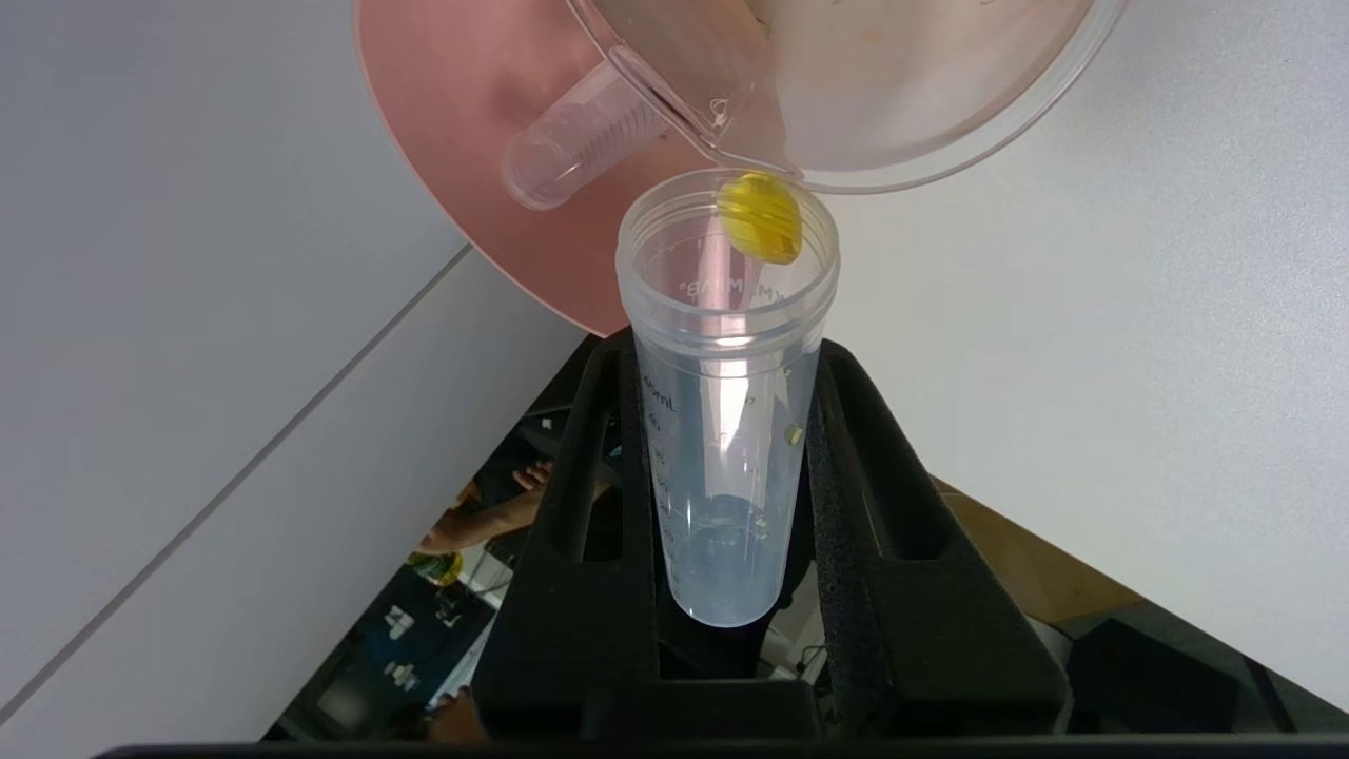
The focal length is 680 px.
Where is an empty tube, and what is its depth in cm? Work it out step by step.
Position in the image: (579, 143)
Edge pixels: (546, 110), (602, 173)
Span in pixels = √((602 - 546)² + (173 - 110)²) = 84 px
Real span ≈ 2.9 cm
Distance from the camera = focal length · real span / span in pixels = 680 · 2.9 / 84 = 23.5 cm
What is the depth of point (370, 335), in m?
0.397
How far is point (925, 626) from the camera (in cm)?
7.0
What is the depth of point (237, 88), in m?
0.254
